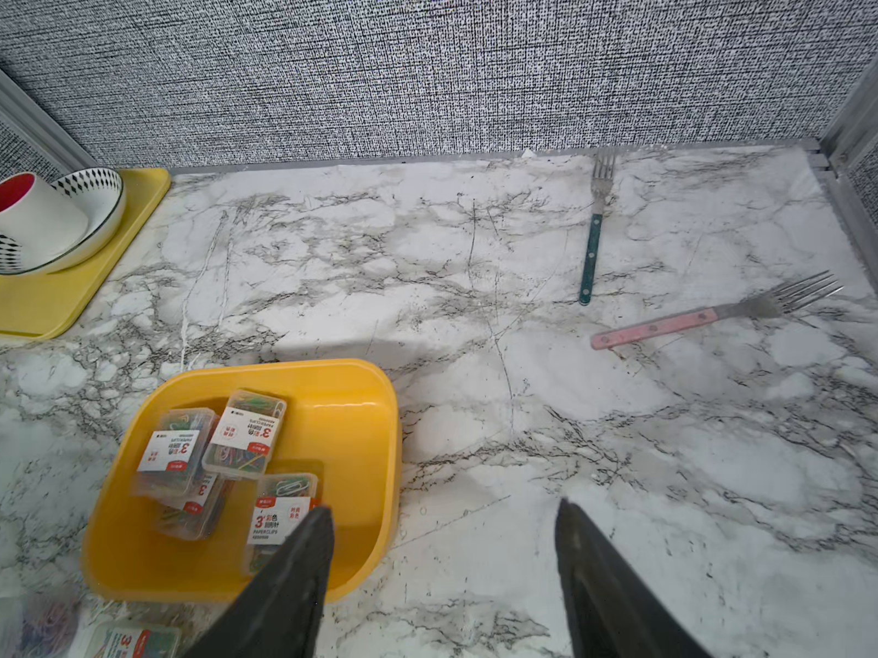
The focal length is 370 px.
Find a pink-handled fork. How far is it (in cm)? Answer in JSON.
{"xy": [667, 327], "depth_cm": 36.2}
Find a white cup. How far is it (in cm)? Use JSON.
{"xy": [27, 215], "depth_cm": 49.2}
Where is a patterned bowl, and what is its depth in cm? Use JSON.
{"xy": [96, 198], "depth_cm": 60.9}
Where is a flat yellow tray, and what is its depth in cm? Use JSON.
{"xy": [44, 303], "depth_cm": 52.6}
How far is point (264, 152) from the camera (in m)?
0.621
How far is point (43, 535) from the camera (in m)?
0.359
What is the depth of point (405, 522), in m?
0.316
